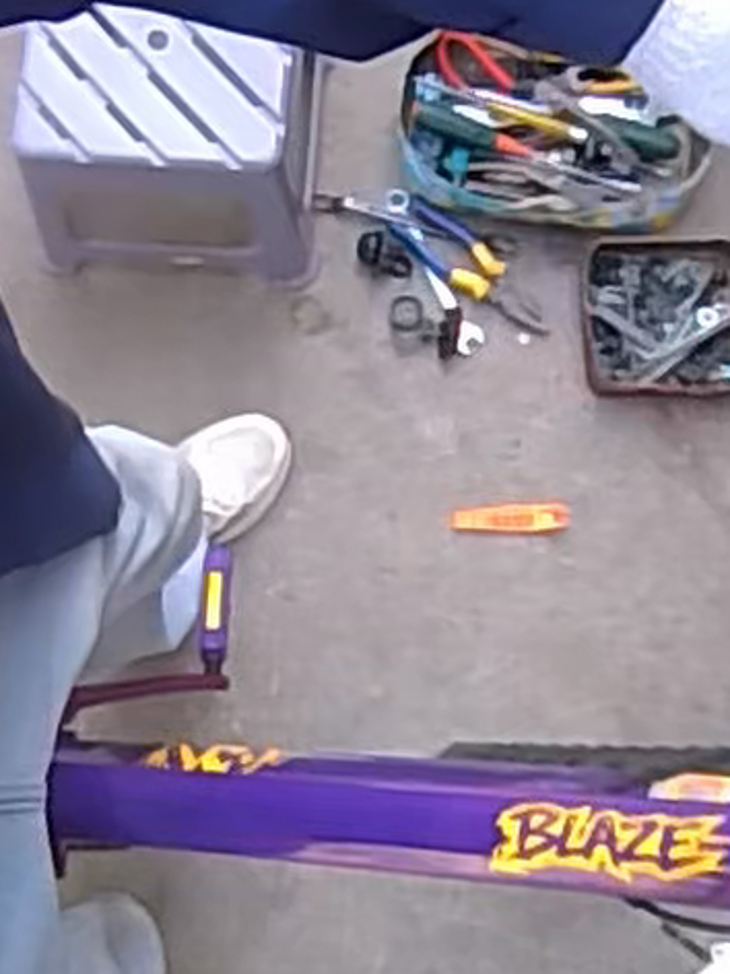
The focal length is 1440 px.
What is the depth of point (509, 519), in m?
1.448
